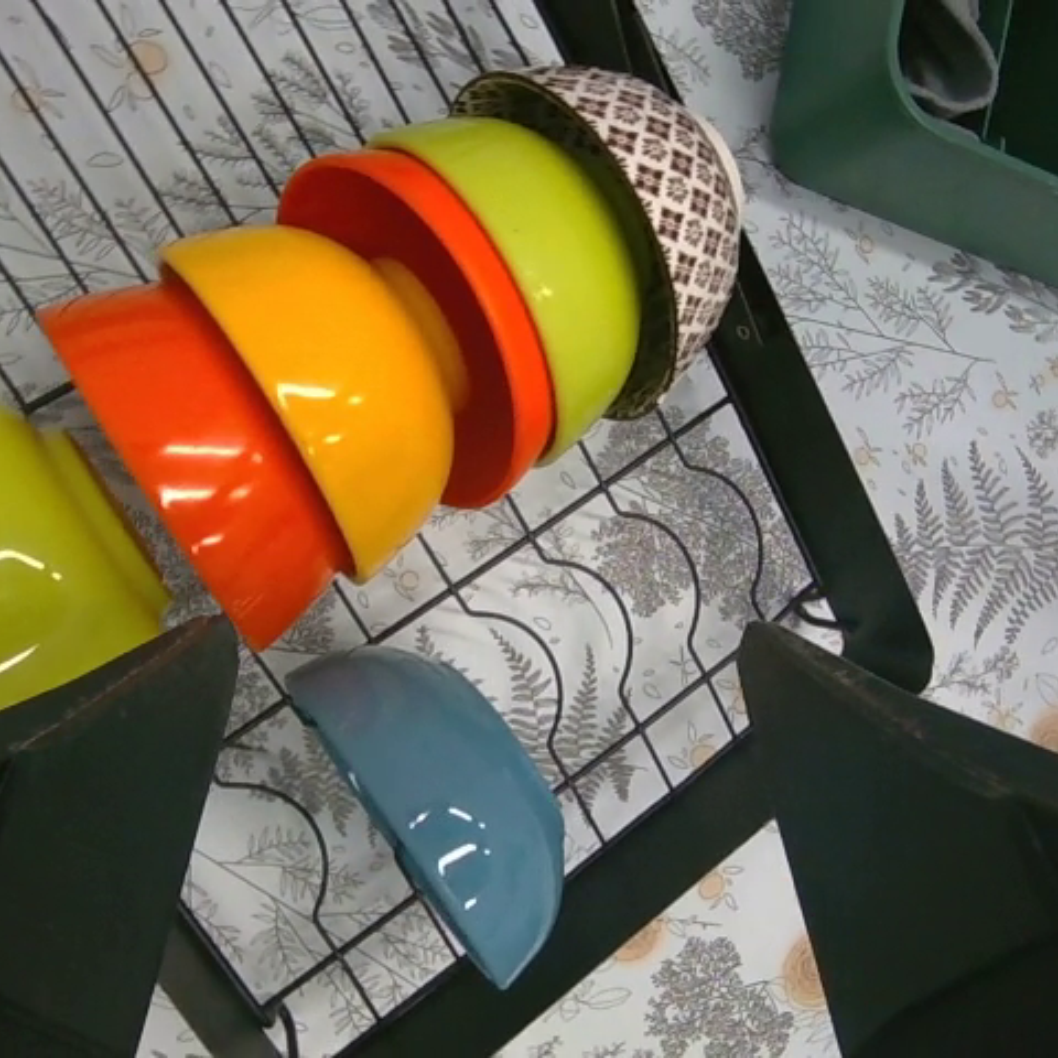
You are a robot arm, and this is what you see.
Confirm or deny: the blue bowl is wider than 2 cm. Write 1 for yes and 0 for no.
1
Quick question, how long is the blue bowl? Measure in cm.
10.1
